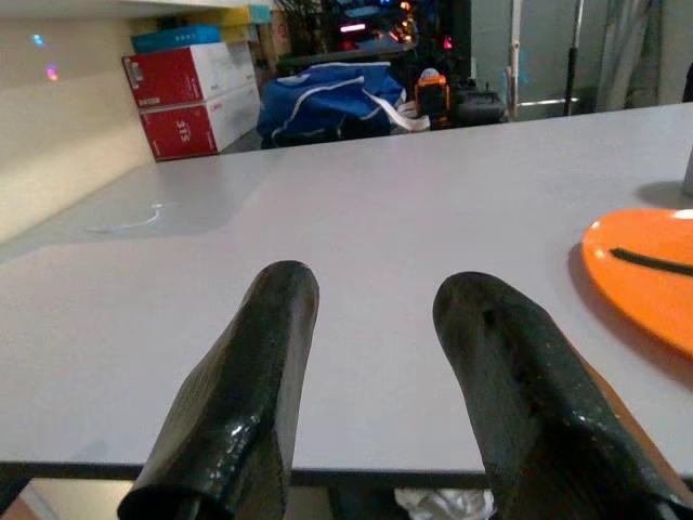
Input: Which is at less depth: the spot at x=616, y=228 or the spot at x=413, y=60?
Output: In this photo, of the spot at x=616, y=228 and the spot at x=413, y=60, the one closer to the camera is the spot at x=616, y=228.
Input: Now find how far the spot at x=616, y=228 is from the spot at x=23, y=442. I need it in centimetres.
Output: The real-world distance between the spot at x=23, y=442 and the spot at x=616, y=228 is approximately 45.8 centimeters.
Input: Please report the distance between the lens and the spot at x=206, y=106. I need it in centimetres.
Output: Measured from the camera, the spot at x=206, y=106 is 88.0 centimeters away.
Input: For the spot at x=158, y=127 and the spot at x=496, y=356, how much farther from the camera is the first? I need it in centimetres.
Output: The spot at x=158, y=127 sits deeper in the scene than the spot at x=496, y=356, by 83.4 centimeters.
Input: Quick sanity check: the spot at x=474, y=257 more than 20 centimeters out from the camera? (Y/N)
Output: Y
Input: What's the camera depth reading for the spot at x=23, y=442? I need it in centimetres.
Output: In camera coordinates, the spot at x=23, y=442 has a depth of 26.9 centimeters.
Input: Find the distance between the spot at x=206, y=106 and the spot at x=474, y=257. I need it in centimetres.
Output: distance from the spot at x=206, y=106 to the spot at x=474, y=257 is roughly 70.1 centimeters
